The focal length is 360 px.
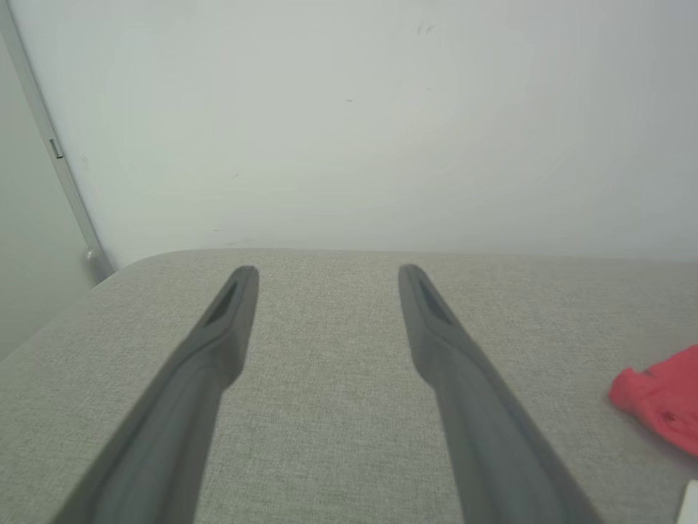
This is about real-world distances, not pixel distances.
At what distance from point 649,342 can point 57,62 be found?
0.885m

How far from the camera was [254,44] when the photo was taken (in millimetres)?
523

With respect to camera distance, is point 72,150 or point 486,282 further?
point 72,150

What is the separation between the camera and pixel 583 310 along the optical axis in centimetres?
32.1

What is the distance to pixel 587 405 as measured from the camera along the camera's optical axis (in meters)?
0.234

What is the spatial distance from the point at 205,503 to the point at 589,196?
0.645 meters

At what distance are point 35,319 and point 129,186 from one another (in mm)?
293

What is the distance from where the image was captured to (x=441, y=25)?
0.484 metres

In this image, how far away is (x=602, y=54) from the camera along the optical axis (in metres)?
0.477

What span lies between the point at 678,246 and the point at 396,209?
0.478m

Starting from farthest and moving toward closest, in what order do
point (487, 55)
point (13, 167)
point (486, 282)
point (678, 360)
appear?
point (13, 167) → point (487, 55) → point (486, 282) → point (678, 360)

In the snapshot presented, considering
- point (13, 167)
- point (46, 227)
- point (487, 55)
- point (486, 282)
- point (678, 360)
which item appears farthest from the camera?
point (46, 227)

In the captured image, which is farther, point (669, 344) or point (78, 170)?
point (78, 170)

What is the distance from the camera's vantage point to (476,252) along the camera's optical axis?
64.2 cm

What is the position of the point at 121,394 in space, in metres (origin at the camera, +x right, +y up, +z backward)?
(-0.168, -0.098, -0.260)

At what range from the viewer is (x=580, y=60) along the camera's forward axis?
1.587ft

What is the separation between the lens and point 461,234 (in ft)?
2.073

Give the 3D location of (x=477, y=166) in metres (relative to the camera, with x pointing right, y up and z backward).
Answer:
(0.205, 0.154, -0.571)

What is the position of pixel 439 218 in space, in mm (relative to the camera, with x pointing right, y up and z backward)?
(157, 76, -623)

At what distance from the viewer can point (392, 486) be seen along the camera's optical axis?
198 millimetres

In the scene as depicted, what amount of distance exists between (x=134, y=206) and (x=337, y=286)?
0.539m

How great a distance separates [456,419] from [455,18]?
56.5cm
